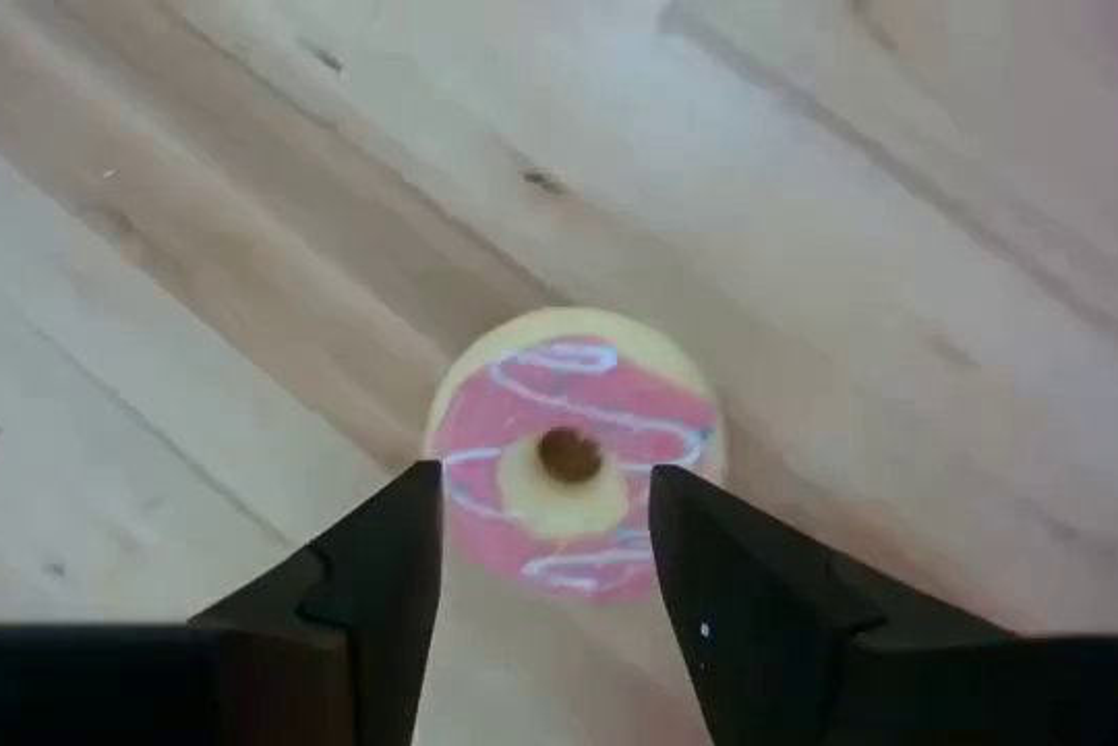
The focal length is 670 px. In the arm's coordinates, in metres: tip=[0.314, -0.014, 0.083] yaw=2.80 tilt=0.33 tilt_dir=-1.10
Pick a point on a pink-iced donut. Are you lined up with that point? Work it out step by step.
Pink-iced donut: pixel (572, 461)
Where the gripper would land: (589, 415)
Error right in the image ≈ -0.005 m
Error up in the image ≈ -0.015 m
Image right, in the arm's axes = (cos(yaw), sin(yaw)) = (cos(2.80), sin(2.80)) = (-0.942, 0.335)
Image up, in the arm's axes = (-sin(yaw), cos(yaw)) = (-0.335, -0.942)
Move = error right × image right + error up × image up = -0.005 × (-0.942, 0.335) + (-0.015) × (-0.335, -0.942) = (0.010, 0.012) m
Goal = tip + move = (0.314, -0.014) + (0.010, 0.012) = (0.324, -0.002) m
Distance to move = √(0.010² + 0.012²) = 0.016 m
Lined up (within 0.02 m)? 0.016 < 0.02, so yes
